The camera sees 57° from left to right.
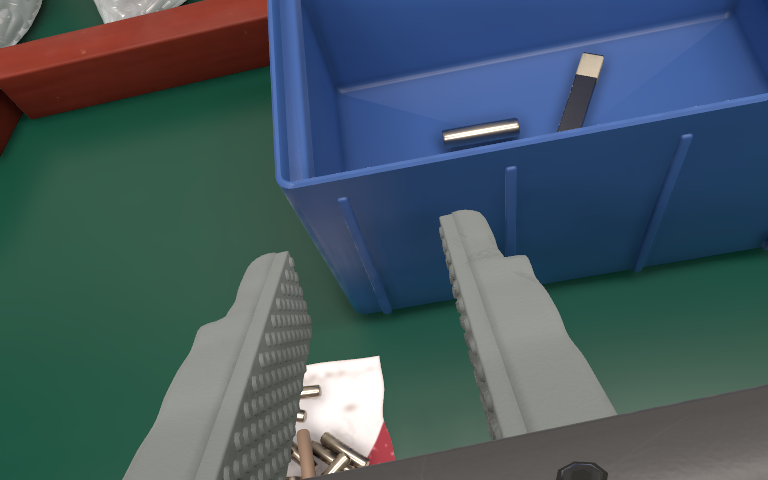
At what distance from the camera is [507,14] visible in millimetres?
372

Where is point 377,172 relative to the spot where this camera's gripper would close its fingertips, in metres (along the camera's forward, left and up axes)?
(0.045, -0.001, 0.031)

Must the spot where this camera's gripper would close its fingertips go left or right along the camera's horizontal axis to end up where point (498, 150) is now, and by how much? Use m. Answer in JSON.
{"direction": "right", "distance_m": 0.040}

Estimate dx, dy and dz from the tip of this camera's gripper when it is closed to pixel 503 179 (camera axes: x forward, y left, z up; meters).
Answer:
(0.059, -0.044, 0.030)

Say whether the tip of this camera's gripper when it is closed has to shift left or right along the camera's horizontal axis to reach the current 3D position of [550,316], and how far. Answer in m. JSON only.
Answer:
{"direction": "right", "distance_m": 0.030}

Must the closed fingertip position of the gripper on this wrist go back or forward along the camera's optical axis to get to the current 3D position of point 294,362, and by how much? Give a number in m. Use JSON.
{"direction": "back", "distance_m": 0.025}

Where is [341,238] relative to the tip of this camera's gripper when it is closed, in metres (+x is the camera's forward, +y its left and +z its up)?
(0.083, 0.014, 0.010)

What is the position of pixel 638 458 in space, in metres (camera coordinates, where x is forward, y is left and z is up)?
(0.066, -0.024, -0.021)

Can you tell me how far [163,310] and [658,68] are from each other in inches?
11.48

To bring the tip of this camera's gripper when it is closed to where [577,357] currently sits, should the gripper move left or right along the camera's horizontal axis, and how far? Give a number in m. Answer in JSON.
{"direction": "right", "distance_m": 0.031}

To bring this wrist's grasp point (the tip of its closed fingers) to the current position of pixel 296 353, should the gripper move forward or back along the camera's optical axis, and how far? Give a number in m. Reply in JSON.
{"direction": "back", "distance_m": 0.024}

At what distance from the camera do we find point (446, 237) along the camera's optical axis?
0.539ft

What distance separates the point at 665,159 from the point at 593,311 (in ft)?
0.333

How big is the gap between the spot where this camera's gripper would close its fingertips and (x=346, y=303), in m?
0.165

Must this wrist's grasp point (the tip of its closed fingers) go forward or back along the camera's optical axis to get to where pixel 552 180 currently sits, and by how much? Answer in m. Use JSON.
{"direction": "forward", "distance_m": 0.063}

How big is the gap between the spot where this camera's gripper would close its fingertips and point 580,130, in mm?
88

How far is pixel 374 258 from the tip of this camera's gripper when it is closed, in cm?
10.2

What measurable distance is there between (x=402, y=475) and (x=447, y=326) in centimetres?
26.4

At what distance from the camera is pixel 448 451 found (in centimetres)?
7.4

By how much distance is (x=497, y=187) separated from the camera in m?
0.248
